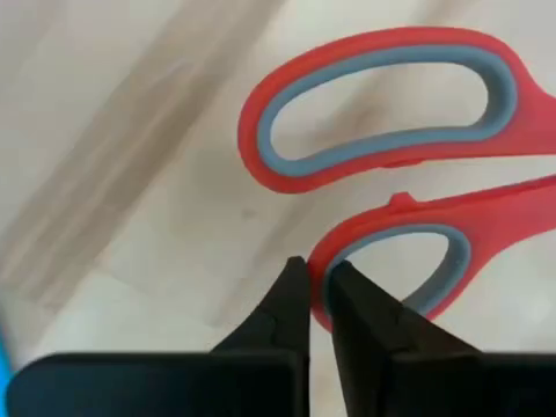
Which would the camera see as farther away: the spot at x=308, y=235 or the spot at x=269, y=80?
=> spot at x=308, y=235
So how far away from us is the spot at x=499, y=324 in this picture, in cm? Number only.
=> 17.8
Does the spot at x=79, y=285 sit beyond the 25 cm mark from the camera? (yes/no)
=> No
distance camera the spot at x=506, y=99
Answer in cm. Number only.
=> 9.0
For this image, determine the depth of the spot at x=411, y=39. Answer in cm. Number only.
=> 8.3
How much distance separates the camera from the spot at x=23, y=148, in cm? Number only.
=> 11.0
In three-dimensional space, how far apart are the spot at x=411, y=39 and the spot at x=308, y=235, in cm? Number only.
=> 7.7
